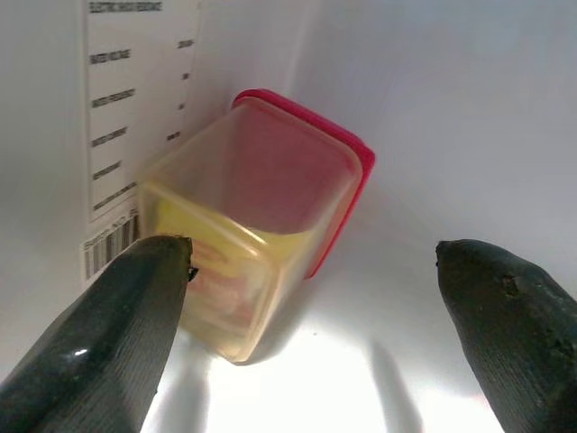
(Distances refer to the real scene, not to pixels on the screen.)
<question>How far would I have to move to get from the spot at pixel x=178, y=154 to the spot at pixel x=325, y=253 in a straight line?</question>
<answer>0.100 m</answer>
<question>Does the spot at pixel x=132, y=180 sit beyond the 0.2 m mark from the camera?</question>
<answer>nope</answer>
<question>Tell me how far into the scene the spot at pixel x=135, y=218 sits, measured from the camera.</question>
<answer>0.123 m</answer>
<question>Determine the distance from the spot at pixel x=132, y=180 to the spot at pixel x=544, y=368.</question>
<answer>0.111 m</answer>
